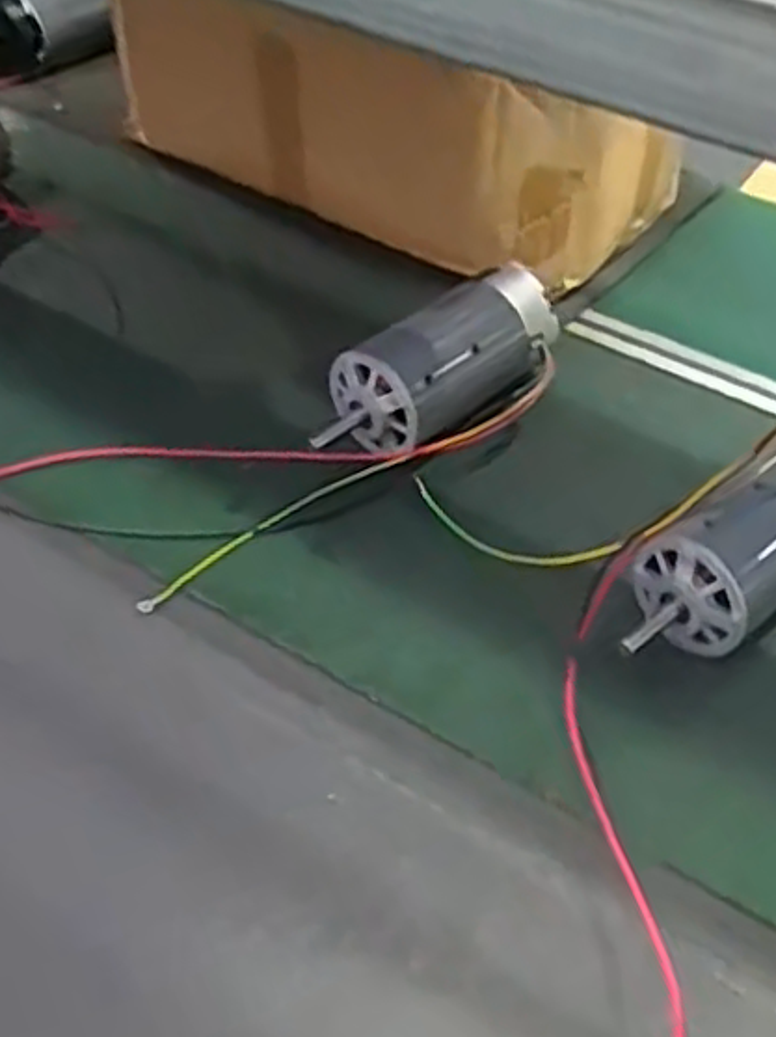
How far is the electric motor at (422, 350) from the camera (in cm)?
76.3
